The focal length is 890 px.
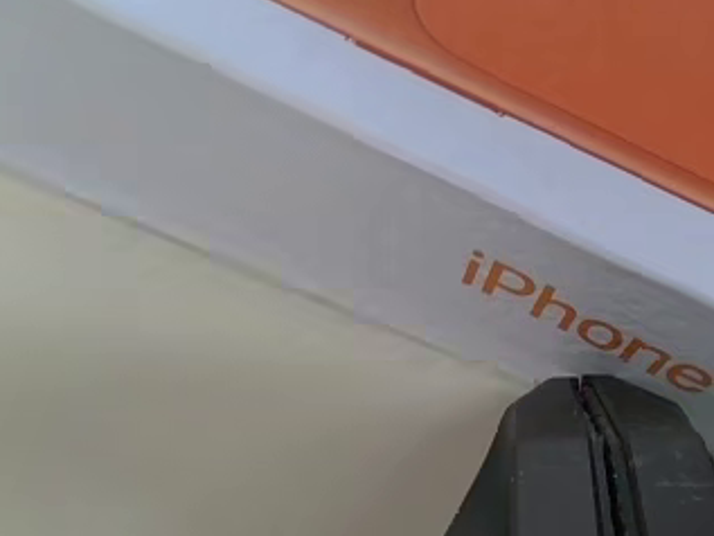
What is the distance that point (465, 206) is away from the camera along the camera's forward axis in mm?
77

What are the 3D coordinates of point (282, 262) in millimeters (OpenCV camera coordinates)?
(-8, 0, 98)

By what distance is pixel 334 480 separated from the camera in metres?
0.10

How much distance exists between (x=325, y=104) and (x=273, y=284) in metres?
0.03

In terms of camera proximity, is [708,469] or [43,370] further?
[43,370]

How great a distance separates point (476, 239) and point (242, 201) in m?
0.03

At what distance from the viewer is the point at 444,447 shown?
9.7 cm

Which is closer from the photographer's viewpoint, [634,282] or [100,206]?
[634,282]

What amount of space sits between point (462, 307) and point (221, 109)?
0.099ft

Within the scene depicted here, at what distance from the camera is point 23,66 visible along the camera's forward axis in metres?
0.09

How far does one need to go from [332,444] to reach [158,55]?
43mm

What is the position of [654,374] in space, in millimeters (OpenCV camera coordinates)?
(30, 11, 85)

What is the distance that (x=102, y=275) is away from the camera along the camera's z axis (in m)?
0.10

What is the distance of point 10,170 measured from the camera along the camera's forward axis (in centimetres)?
10.8

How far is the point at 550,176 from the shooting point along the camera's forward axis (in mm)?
76

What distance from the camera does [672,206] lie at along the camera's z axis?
76 millimetres

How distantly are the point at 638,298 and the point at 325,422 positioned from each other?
0.126 ft

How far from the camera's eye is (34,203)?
0.11 meters

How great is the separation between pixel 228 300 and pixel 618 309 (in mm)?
45

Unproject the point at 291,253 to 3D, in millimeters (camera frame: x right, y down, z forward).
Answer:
(-7, -1, 96)
